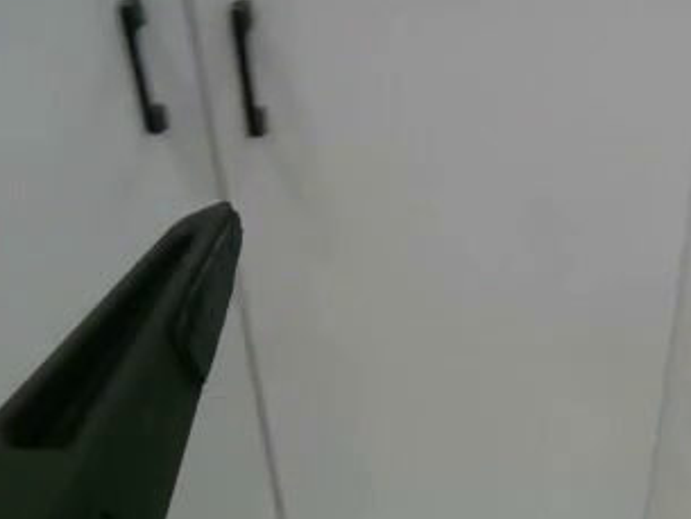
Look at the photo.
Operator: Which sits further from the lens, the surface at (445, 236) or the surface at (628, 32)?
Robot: the surface at (445, 236)
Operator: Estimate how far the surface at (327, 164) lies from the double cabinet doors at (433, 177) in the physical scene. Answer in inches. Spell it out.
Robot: three inches
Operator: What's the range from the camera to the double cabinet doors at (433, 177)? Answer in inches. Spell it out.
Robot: twenty-three inches
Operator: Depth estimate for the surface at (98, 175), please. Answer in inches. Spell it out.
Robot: twenty-five inches
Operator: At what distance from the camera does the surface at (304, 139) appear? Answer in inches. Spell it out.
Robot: twenty-three inches
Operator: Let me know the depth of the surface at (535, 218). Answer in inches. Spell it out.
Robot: twenty-three inches
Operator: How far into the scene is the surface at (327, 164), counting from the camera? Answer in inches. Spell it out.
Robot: twenty-four inches
